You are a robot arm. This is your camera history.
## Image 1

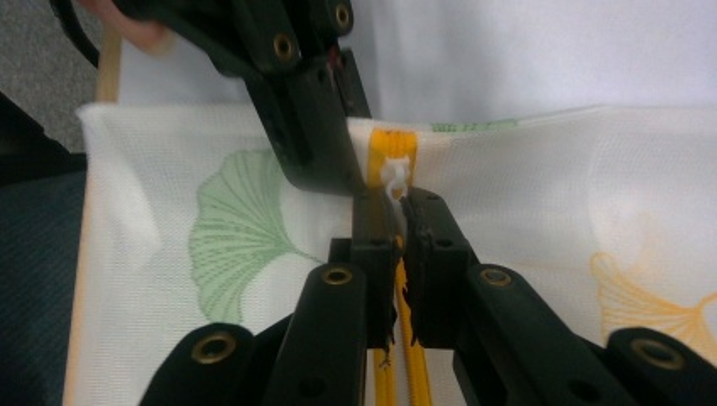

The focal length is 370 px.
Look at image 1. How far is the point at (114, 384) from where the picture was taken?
111 mm
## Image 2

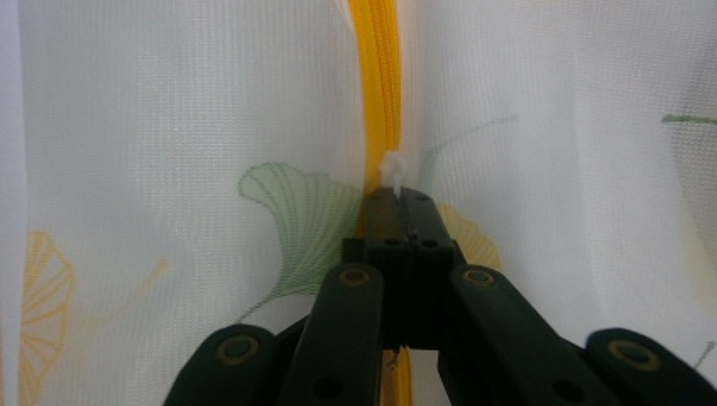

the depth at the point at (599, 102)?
132 mm
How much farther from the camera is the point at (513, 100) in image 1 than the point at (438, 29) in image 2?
21 mm
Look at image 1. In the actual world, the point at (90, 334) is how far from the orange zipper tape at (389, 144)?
111 mm
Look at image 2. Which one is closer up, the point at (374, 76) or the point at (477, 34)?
the point at (374, 76)
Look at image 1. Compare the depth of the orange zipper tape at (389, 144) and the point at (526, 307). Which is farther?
the orange zipper tape at (389, 144)
